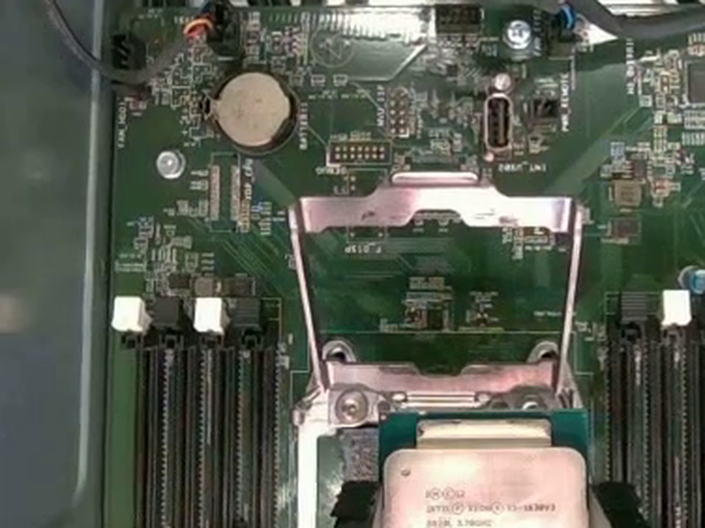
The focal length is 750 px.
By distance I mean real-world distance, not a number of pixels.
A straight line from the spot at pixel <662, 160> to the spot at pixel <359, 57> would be 3in long.
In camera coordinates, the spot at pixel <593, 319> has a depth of 8in.
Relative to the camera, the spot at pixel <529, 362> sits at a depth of 7in.
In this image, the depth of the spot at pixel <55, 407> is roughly 8in.
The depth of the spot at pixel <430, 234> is 8in.
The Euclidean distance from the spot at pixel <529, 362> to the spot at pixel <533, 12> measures 4in.
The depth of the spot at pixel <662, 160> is 7in.
